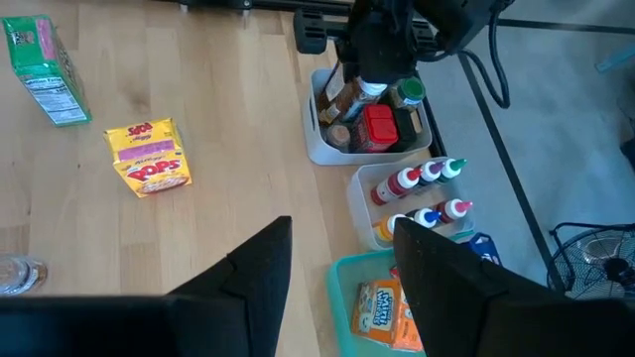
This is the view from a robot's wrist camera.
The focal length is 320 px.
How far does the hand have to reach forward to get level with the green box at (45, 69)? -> 26 centimetres
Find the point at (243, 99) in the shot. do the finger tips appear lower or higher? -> lower
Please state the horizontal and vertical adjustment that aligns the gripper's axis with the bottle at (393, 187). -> right by 10 centimetres, down by 13 centimetres
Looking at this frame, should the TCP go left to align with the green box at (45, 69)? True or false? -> true
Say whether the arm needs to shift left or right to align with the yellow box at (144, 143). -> left
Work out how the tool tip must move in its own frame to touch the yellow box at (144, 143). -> left by 19 centimetres, down by 3 centimetres, forward by 23 centimetres
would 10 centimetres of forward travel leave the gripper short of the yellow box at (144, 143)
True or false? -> true
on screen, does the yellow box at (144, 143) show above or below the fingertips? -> above
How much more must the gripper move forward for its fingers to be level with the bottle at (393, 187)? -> 35 centimetres
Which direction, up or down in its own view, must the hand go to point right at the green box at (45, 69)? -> up
